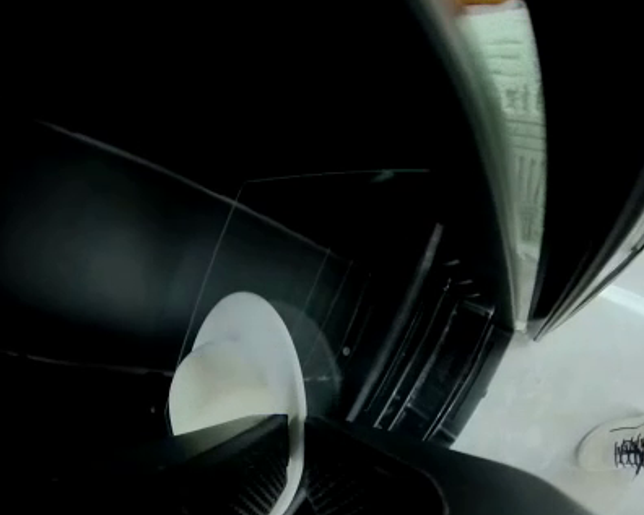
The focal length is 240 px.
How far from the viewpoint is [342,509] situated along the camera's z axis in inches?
2.32

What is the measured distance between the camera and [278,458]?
78 millimetres

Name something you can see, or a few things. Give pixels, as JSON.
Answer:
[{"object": "plate", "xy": [236, 359]}]

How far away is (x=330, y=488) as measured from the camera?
66 mm

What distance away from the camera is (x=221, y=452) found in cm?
5.1

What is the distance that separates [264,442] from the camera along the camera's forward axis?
69mm

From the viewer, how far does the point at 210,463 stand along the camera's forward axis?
0.149 feet

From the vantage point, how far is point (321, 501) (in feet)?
0.222
